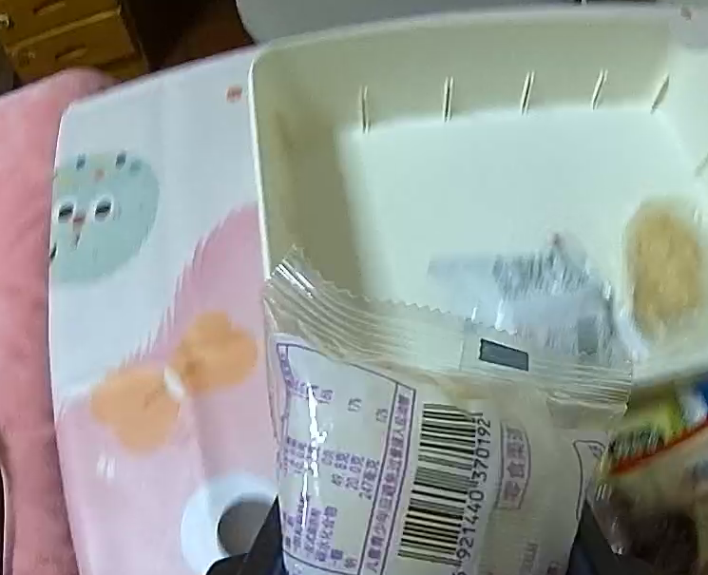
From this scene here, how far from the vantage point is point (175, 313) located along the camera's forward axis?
354mm

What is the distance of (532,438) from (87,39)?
1.44m

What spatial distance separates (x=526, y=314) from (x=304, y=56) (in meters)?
0.20

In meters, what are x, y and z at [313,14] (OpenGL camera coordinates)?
(-0.066, 0.389, -0.769)

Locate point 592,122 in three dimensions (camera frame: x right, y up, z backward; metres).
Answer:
(0.174, 0.129, -0.402)

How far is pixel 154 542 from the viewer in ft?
0.97

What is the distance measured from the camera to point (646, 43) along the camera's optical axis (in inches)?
13.97

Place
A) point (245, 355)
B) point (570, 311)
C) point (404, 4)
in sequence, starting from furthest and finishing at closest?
1. point (404, 4)
2. point (245, 355)
3. point (570, 311)

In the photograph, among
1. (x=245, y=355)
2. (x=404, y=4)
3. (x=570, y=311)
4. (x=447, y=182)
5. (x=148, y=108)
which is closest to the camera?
(x=570, y=311)

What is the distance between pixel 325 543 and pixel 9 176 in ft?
2.11

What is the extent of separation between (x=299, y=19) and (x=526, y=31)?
511mm

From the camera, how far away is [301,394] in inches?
3.39

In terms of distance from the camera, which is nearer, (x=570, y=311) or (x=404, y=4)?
(x=570, y=311)

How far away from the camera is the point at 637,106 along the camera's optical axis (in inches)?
16.01

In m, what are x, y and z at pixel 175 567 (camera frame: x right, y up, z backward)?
(-0.103, -0.151, -0.287)

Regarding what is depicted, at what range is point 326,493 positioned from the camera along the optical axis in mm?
82

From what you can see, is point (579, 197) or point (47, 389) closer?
point (579, 197)

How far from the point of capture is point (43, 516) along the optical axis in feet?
1.41

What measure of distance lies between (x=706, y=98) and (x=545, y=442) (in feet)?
1.23

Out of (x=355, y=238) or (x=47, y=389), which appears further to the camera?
(x=47, y=389)

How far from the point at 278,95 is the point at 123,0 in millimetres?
1073

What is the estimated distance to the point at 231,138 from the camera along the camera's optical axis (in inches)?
16.20

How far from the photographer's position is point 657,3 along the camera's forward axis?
2.044 ft
